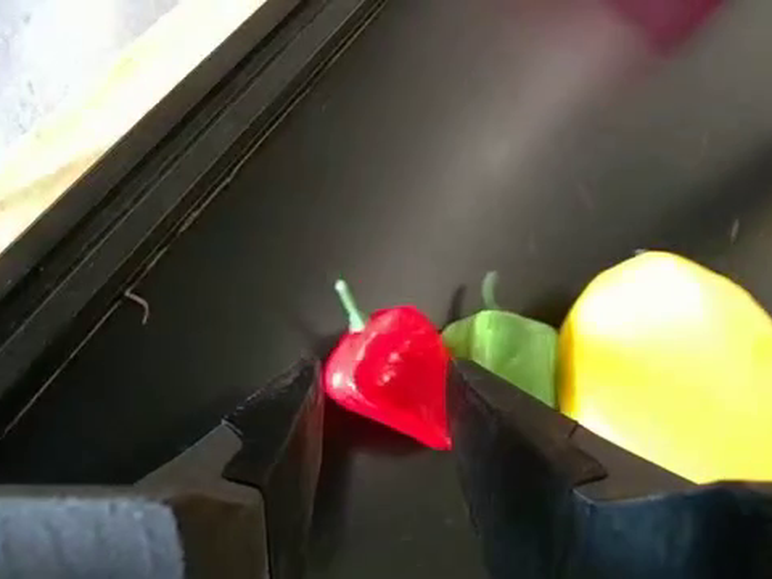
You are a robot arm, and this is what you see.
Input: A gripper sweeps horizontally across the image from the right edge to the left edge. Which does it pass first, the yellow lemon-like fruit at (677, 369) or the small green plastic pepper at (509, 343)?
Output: the yellow lemon-like fruit
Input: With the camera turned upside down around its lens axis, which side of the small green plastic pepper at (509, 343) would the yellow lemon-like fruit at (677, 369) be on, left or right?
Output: left
